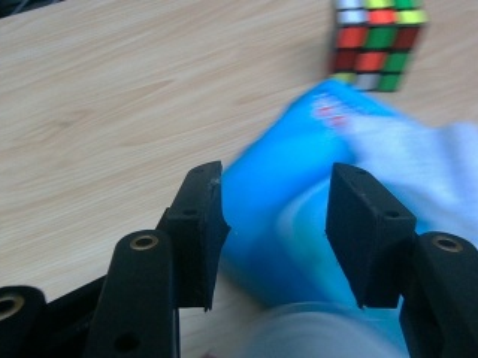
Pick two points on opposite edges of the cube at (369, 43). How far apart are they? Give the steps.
Physical size ≈ 5.7 cm
Opposite edges: (332, 40), (413, 47)
Size in the image = sqrt((413 - 332)^2 + (47 - 40)^2) = 81 px
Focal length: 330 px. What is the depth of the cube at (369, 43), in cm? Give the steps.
Distance from the camera = focal length * physical size / size in the image = 330 * 5.7 / 81 = 23.2 cm
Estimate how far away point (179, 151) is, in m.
0.23
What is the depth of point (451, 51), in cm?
27.9
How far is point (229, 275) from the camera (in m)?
0.18
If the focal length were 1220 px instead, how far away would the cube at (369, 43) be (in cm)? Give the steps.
Distance from the camera = focal length * physical size / size in the image = 1220 * 5.7 / 81 = 85.9 cm
